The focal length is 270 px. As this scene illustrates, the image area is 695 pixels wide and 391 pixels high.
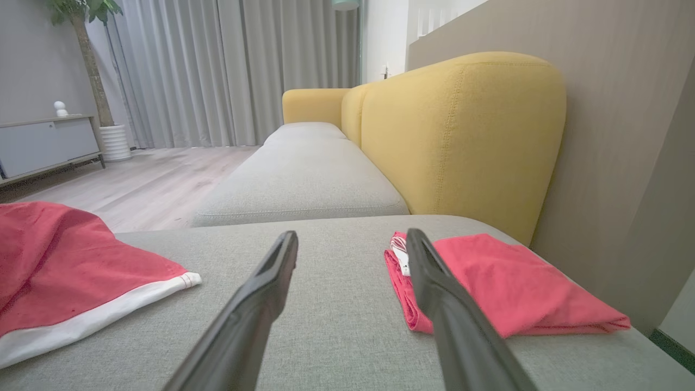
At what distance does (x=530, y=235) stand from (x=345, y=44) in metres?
3.406

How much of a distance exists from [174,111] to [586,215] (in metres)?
4.055

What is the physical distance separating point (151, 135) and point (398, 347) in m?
4.211

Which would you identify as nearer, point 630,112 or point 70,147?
point 630,112

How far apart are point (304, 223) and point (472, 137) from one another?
1.312ft

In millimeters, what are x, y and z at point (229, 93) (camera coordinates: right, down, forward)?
(-1454, -1260, 3401)

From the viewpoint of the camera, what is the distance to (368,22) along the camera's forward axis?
2.828m

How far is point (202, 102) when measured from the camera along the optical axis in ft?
11.172

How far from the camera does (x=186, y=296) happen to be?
0.278 meters

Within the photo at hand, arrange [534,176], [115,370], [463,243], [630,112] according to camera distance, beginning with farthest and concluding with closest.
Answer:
[534,176]
[630,112]
[463,243]
[115,370]

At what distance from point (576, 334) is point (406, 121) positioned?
0.648m

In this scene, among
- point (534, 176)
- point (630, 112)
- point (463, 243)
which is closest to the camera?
point (463, 243)

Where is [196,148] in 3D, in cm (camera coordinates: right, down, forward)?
(-193.6, -60.3, 346.7)

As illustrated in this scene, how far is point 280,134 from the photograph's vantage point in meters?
1.962

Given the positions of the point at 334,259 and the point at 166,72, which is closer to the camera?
the point at 334,259

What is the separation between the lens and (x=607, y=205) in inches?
20.55

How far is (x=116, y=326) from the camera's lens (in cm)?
23.8

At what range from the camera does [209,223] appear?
624mm

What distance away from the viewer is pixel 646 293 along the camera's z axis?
456 millimetres

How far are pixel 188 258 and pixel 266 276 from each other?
32.8 cm

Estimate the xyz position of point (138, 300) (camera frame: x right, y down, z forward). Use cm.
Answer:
(-20.6, 10.3, 25.1)

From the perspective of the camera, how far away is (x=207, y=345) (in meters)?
0.059

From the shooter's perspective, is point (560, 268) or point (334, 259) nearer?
point (334, 259)
